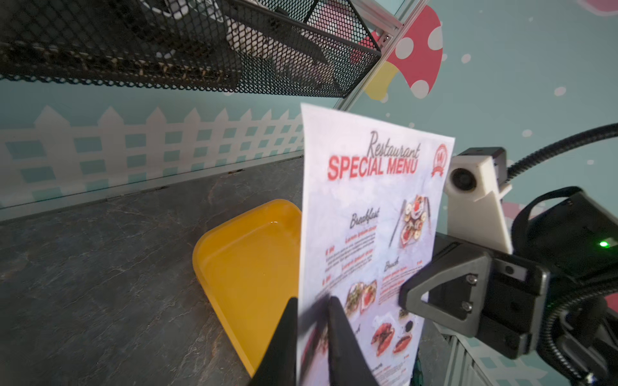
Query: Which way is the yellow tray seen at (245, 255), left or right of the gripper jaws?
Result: left
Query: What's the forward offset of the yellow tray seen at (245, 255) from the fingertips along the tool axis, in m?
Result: 0.284 m
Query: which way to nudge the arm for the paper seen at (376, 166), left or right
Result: right
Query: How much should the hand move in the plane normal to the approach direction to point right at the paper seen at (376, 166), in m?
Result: right: 0.029 m / up: 0.051 m
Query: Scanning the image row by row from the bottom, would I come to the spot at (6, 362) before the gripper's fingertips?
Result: yes
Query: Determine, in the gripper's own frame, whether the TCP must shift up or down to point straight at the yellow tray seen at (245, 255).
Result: down
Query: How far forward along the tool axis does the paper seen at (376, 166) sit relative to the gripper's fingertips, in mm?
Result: 29 mm
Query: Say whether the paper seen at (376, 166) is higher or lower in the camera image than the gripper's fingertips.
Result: higher
